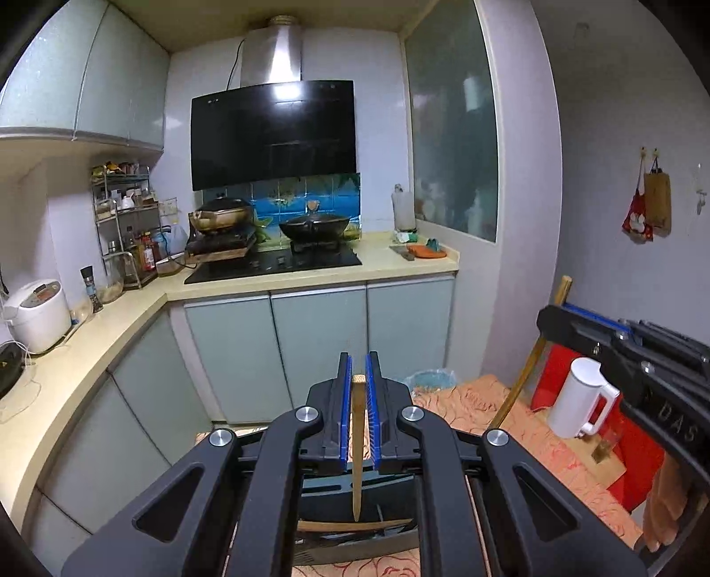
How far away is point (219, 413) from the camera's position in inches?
45.07

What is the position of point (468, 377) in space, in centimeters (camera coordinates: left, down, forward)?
(-48.5, 35.5, 105.5)

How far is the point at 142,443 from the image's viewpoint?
554mm

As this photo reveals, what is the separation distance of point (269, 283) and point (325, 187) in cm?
70.7

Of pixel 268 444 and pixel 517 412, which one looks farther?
pixel 517 412

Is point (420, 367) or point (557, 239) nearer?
point (557, 239)

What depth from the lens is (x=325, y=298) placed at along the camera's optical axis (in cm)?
102.6

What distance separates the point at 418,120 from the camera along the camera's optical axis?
1.224 m

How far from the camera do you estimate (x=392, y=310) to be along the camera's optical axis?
1100 mm

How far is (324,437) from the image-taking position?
0.073 m

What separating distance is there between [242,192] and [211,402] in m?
1.091

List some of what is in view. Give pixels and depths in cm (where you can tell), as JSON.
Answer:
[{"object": "wooden chopstick", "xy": [356, 448], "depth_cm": 11.8}, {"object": "grey utensil holder", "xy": [358, 549]}, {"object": "white jug", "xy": [577, 400], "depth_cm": 52.7}, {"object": "stove", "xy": [275, 266], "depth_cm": 108.9}]

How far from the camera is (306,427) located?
0.242 feet

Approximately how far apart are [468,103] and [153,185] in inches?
63.94

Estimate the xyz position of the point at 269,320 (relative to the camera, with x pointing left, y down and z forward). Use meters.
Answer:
(0.327, 0.099, 1.015)

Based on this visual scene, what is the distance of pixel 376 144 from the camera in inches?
53.34

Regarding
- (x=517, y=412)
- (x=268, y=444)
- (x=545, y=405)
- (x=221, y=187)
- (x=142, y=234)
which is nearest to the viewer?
(x=268, y=444)

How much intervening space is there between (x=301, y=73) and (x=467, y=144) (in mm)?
991
